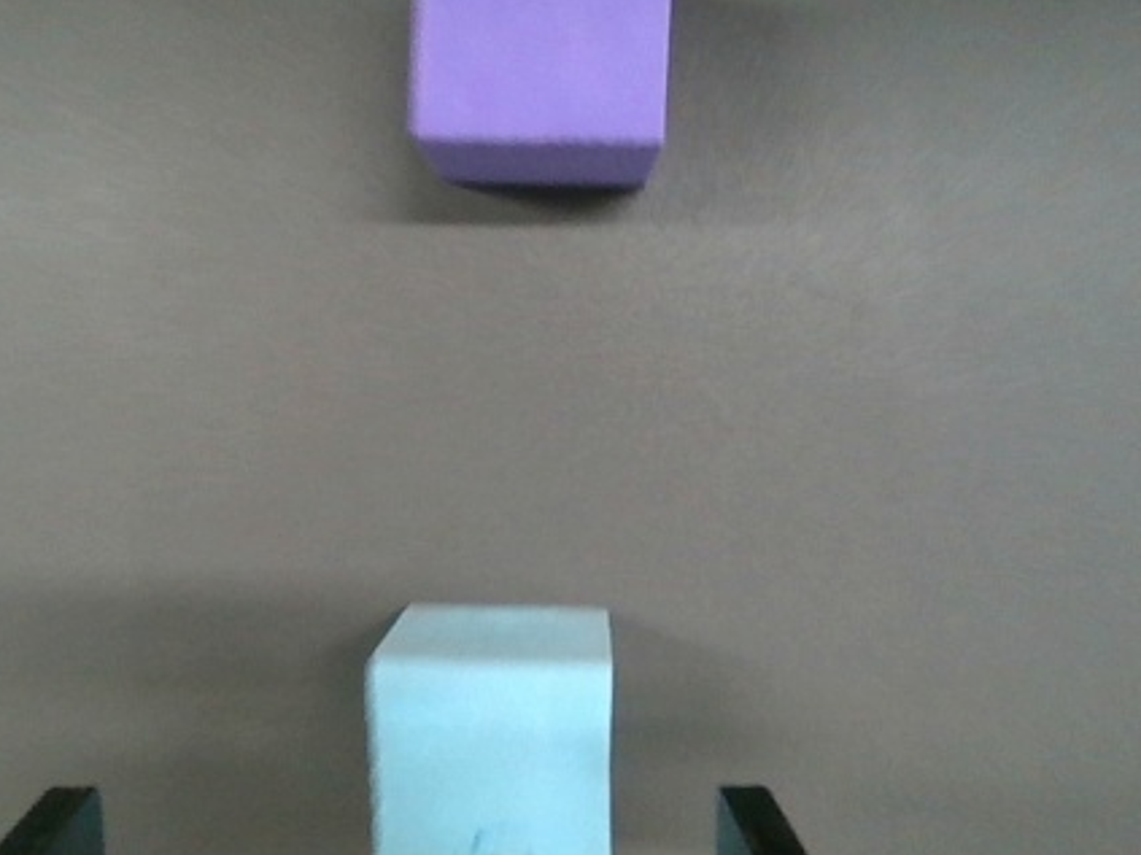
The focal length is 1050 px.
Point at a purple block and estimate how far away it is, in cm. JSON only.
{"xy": [543, 31], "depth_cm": 24.9}
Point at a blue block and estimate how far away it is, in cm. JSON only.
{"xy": [494, 748], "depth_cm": 24.7}
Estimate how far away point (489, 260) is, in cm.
30.8
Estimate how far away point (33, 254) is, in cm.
32.2
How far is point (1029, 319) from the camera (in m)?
0.294
